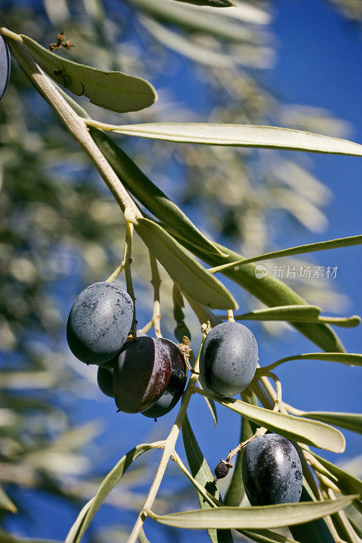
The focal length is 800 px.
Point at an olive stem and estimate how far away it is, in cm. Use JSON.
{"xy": [155, 294], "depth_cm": 23.4}
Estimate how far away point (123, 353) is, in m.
0.212
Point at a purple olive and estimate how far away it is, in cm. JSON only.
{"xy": [172, 383], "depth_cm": 21.7}
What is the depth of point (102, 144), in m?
0.232
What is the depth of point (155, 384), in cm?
20.9
